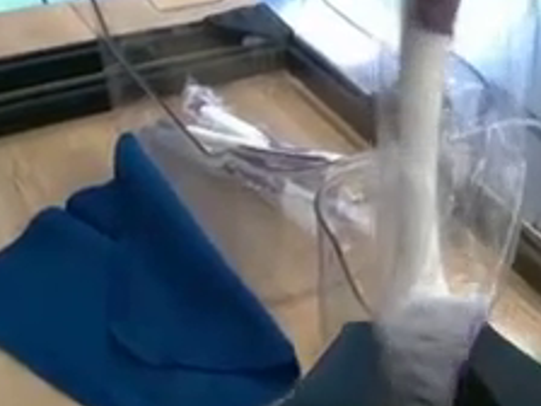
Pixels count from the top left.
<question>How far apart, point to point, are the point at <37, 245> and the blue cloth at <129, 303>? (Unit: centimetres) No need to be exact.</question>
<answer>roughly 8 cm</answer>
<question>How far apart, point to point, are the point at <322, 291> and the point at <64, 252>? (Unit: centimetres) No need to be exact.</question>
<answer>roughly 15 cm</answer>
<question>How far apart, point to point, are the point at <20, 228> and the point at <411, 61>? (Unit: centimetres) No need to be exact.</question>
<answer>roughly 43 cm</answer>
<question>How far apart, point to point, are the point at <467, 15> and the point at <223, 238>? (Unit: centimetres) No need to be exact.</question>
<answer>roughly 40 cm</answer>
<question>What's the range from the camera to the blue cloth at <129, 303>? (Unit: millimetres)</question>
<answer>roughly 447 mm</answer>
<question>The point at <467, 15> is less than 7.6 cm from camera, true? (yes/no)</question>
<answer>no</answer>
